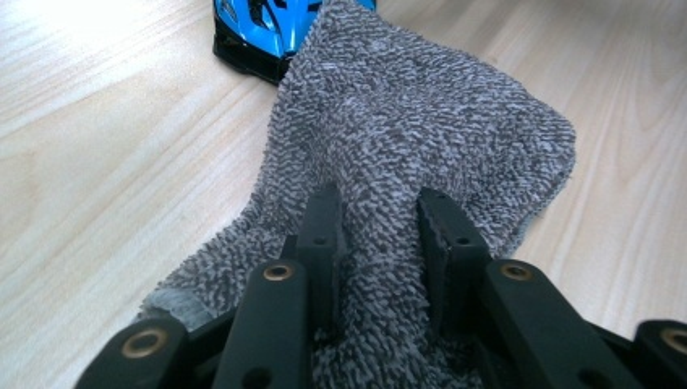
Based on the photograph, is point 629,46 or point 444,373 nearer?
point 444,373

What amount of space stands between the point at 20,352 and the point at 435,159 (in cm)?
12.4

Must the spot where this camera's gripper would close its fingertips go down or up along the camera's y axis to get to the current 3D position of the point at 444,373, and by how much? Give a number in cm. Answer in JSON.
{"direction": "down", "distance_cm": 3.2}

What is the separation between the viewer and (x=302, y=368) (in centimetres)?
4.9

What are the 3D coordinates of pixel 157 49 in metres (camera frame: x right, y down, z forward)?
(-0.078, -0.061, 0.147)

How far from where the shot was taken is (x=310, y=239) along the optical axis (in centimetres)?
7.4

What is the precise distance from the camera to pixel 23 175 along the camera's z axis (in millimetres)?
116

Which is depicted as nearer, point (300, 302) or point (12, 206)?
point (300, 302)

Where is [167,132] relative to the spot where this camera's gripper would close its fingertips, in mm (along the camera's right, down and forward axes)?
(-76, -31, 18)

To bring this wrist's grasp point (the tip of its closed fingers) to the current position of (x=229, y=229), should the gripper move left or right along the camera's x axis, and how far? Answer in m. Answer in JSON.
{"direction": "left", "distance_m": 0.041}

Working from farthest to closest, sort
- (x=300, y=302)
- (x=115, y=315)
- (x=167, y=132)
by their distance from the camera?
1. (x=167, y=132)
2. (x=115, y=315)
3. (x=300, y=302)

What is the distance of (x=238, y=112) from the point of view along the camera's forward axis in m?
0.140

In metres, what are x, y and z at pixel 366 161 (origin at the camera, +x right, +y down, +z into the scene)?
(0.006, -0.008, 0.089)

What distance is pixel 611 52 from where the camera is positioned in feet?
0.657

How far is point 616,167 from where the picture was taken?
16.3 cm

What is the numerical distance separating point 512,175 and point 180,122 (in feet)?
0.388

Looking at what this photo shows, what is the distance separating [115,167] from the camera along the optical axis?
122 mm

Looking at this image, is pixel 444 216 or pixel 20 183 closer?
pixel 444 216

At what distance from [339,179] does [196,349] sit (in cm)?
5.1

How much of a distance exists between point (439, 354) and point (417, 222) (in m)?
0.030

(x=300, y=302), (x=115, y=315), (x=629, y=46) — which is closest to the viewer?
(x=300, y=302)

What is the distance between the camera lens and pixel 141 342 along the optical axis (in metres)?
0.056

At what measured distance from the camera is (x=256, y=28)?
0.138 meters

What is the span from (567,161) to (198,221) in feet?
0.388

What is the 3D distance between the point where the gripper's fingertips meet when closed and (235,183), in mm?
52

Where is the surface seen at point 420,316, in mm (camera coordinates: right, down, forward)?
(17, 27, 79)

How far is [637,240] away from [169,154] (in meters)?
0.192
